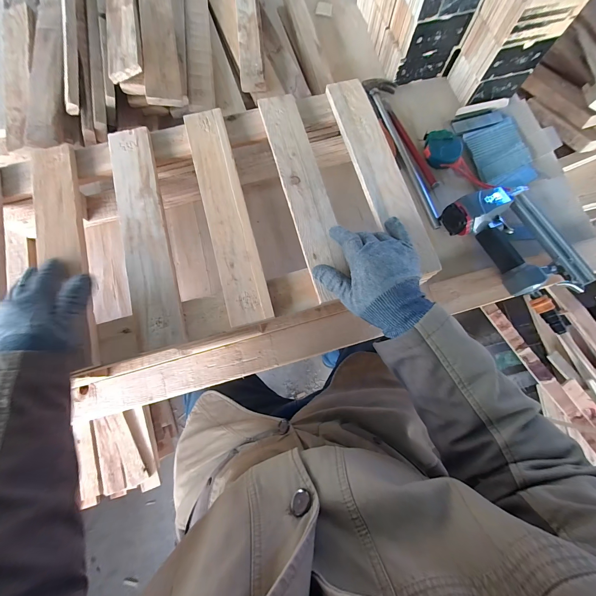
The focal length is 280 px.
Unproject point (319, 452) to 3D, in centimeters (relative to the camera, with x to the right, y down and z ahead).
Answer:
(2.1, 15.5, 27.8)

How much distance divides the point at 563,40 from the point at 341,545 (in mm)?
1527

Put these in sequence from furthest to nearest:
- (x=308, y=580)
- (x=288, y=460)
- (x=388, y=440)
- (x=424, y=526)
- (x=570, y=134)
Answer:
(x=570, y=134), (x=388, y=440), (x=288, y=460), (x=424, y=526), (x=308, y=580)

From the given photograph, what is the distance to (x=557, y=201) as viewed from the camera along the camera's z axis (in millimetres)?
550

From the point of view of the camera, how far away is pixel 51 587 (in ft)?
0.79

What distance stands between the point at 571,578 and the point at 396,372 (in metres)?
0.22

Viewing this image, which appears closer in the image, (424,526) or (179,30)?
(424,526)

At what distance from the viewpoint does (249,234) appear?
0.40 m

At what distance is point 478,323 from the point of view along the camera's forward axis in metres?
1.01

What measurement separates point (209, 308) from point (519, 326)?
1.13 m

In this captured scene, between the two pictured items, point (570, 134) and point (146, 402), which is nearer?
point (146, 402)

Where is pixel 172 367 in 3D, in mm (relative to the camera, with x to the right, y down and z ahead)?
(-210, 117, 464)

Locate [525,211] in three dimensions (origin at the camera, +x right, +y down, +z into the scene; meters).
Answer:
(0.416, -0.159, 0.507)

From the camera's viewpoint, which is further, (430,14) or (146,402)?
(430,14)

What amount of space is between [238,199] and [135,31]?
0.42 m

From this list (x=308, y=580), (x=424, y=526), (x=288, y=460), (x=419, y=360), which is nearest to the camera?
(x=308, y=580)

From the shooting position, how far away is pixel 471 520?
20.5cm

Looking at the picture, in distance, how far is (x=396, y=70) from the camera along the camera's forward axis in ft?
1.94

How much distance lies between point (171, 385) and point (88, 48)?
2.167ft

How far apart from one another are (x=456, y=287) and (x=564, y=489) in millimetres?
312

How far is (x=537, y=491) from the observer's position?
251mm

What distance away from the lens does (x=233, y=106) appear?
545 mm

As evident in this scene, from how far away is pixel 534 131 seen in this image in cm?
57.5
